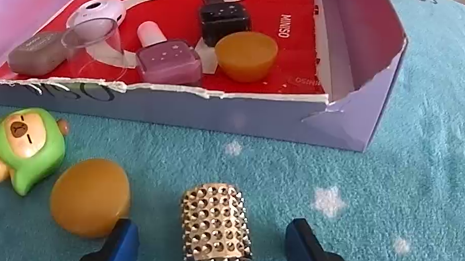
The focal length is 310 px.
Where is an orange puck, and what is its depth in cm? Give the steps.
Pixel: (248, 55)
Opposite edges: (216, 57), (275, 57)
Span in pixels = 275 − 216 = 59 px
Physical span ≈ 3.3 cm
Depth = focal length × physical span / span in pixels = 310 × 3.3 / 59 = 17.3 cm
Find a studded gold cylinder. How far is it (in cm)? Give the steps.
Pixel: (213, 214)
Opposite edges: (184, 232), (247, 227)
Span in pixels = √((247 − 184)² + (232 − 227)²) = 63 px
Physical span ≈ 2.2 cm
Depth = focal length × physical span / span in pixels = 310 × 2.2 / 63 = 10.8 cm
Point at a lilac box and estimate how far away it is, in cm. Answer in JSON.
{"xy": [363, 41], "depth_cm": 15.9}
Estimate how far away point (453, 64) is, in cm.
18.8
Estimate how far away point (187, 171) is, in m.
0.15
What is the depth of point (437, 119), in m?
0.15
